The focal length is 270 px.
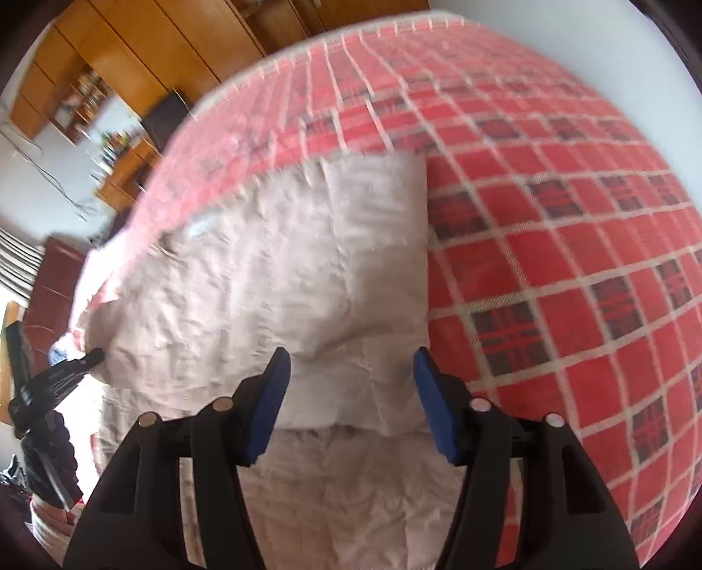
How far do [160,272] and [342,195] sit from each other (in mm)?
262

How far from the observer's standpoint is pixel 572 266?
5.93 inches

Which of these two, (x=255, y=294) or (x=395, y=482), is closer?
(x=395, y=482)

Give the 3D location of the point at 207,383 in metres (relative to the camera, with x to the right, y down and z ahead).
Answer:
(-0.127, 0.085, 0.202)

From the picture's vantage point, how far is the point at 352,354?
16.5cm

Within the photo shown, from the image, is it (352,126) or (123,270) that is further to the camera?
(123,270)

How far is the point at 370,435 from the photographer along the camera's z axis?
0.468 ft

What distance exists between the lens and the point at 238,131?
41.2cm

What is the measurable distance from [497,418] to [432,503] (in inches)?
3.52

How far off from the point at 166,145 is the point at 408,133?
2.191 metres

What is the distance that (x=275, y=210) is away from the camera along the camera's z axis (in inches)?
9.81

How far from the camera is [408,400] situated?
0.140m

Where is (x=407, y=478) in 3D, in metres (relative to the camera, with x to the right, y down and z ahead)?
(0.031, 0.108, 0.122)

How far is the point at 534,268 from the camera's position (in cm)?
16.1

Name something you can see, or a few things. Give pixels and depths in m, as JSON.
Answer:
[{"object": "bare blanket", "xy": [570, 219], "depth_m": 0.163}, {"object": "jacket", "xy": [285, 272], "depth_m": 0.216}]

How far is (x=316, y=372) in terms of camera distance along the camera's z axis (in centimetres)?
16.9

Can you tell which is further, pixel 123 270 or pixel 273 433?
pixel 123 270

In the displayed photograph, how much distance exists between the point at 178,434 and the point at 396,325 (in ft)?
0.428
